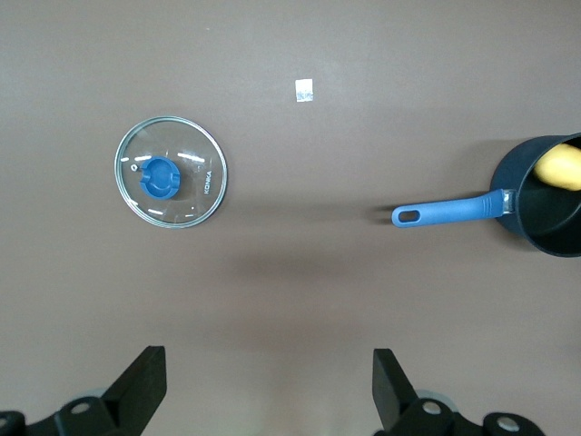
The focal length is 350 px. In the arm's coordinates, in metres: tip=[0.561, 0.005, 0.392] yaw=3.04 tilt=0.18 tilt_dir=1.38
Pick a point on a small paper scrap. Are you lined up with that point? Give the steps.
Small paper scrap: pixel (304, 89)
Going straight down, the gripper lands at: (290, 193)
Offset right in the image ≈ 0.023 m
Offset up in the image ≈ 0.152 m
Image right, in the arm's axes = (cos(yaw), sin(yaw)) = (cos(3.04), sin(3.04)) = (-0.995, 0.101)
Image up, in the arm's axes = (-sin(yaw), cos(yaw)) = (-0.101, -0.995)
Move = offset right * image right + offset up * image up = 0.023 * (-0.995, 0.101) + 0.152 * (-0.101, -0.995) = (-0.038, -0.149) m
New position = tip + move = (0.561, 0.005) + (-0.038, -0.149) = (0.523, -0.144) m
Length of the move = sqrt((-0.038)^2 + (-0.149)^2) = 0.154 m
Lined up (within 0.02 m)? 0.154 >= 0.02, so no
